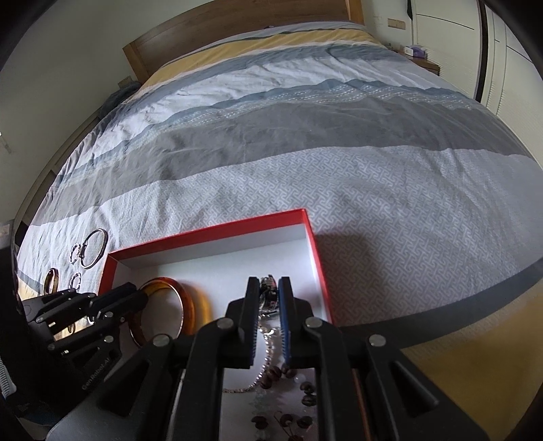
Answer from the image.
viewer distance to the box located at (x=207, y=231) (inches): 6
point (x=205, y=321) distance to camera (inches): 6
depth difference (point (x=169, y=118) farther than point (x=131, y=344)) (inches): 11
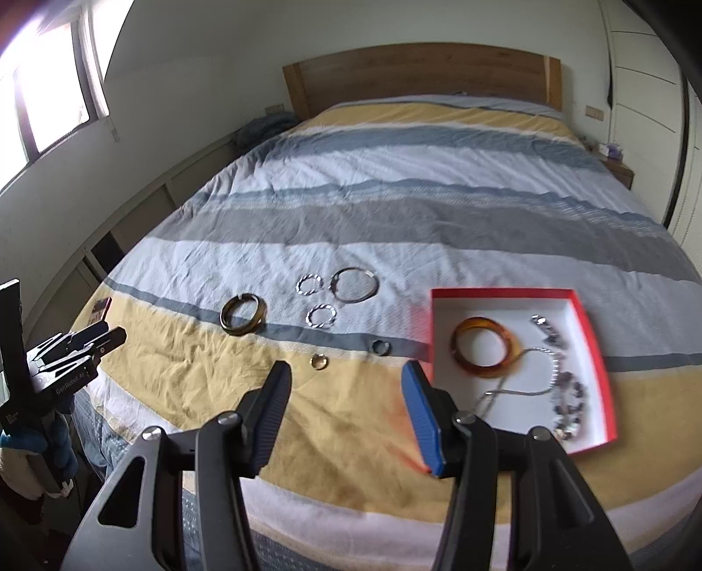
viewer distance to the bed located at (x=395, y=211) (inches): 20
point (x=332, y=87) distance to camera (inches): 55
